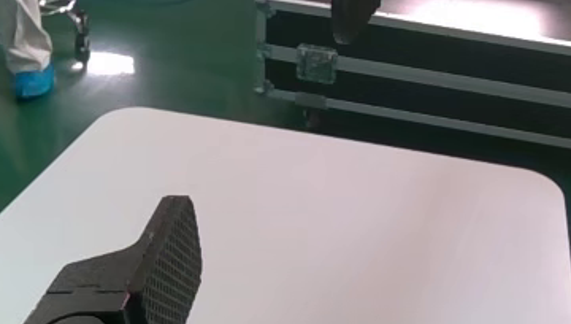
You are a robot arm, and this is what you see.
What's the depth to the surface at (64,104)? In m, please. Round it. approx. 2.44 m
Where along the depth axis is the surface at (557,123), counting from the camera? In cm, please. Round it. approx. 200 cm
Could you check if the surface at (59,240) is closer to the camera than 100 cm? yes
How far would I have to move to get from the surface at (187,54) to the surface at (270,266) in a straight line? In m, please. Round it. approx. 2.19 m
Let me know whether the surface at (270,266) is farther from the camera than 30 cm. yes
